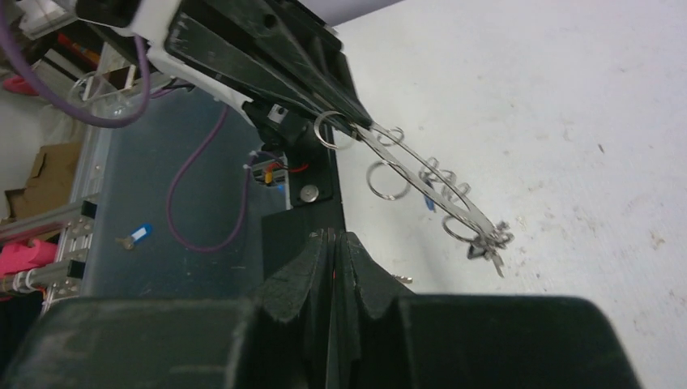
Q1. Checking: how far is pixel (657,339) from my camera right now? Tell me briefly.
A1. The z-distance from the camera to pixel (657,339) is 35.2 cm.

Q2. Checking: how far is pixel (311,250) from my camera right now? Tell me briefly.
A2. The z-distance from the camera to pixel (311,250) is 11.7 cm.

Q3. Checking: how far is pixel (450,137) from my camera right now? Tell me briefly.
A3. The z-distance from the camera to pixel (450,137) is 51.4 cm.

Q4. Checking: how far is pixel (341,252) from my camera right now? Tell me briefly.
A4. The z-distance from the camera to pixel (341,252) is 12.3 cm.

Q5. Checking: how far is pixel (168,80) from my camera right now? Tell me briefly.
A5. The z-distance from the camera to pixel (168,80) is 76.4 cm.

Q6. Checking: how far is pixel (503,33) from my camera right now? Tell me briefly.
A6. The z-distance from the camera to pixel (503,33) is 55.5 cm.

